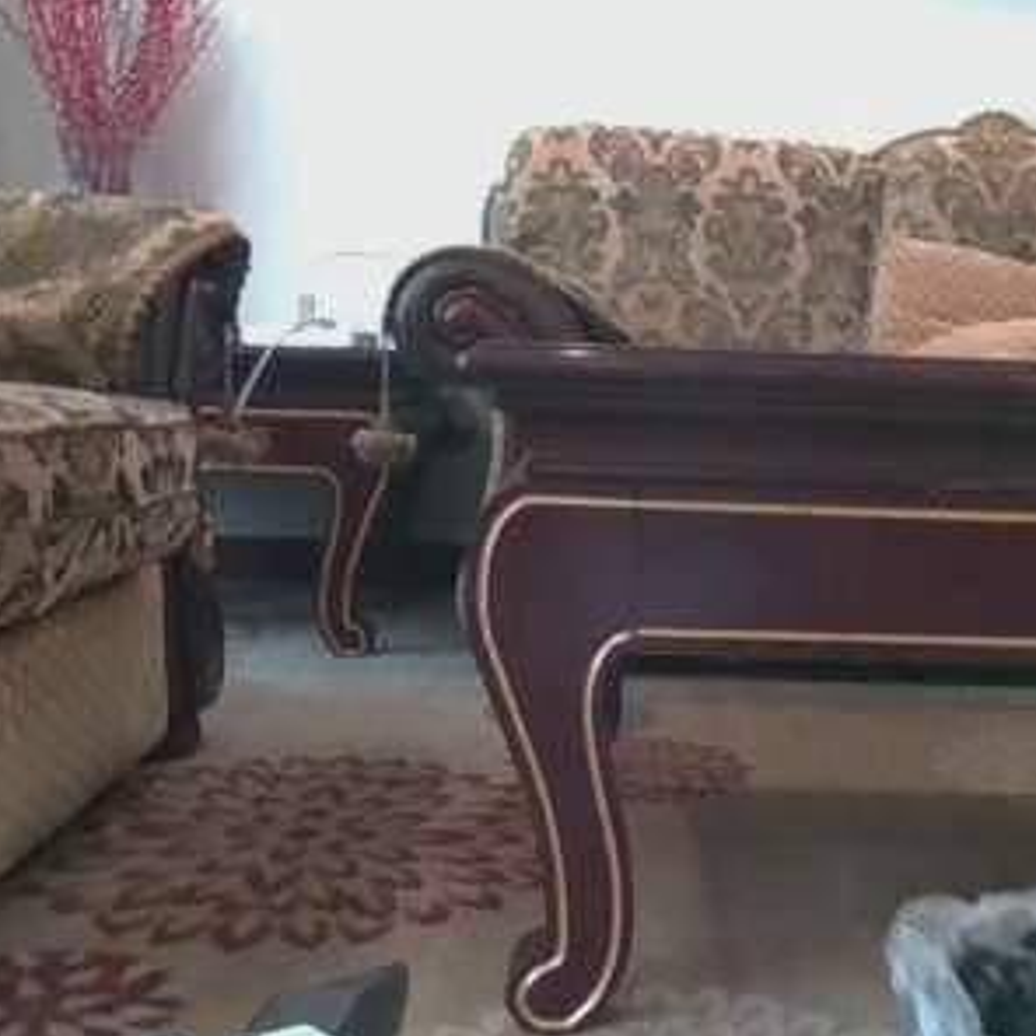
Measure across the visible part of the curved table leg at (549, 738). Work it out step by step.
Real size ~ 40.1 cm
Endpoints: (545, 508), (555, 1030)
Apparent size = sqrt((555 - 545)**2 + (1030 - 508)**2) = 522 px
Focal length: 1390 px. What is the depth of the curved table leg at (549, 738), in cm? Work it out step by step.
Depth = focal length * real size / apparent size = 1390 * 40.1 / 522 = 106.8 cm
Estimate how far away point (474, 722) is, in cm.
194.9
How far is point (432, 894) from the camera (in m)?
1.33
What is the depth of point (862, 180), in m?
2.76
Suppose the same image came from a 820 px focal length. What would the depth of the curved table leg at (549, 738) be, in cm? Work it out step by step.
Depth = focal length * real size / apparent size = 820 * 40.1 / 522 = 63.0 cm
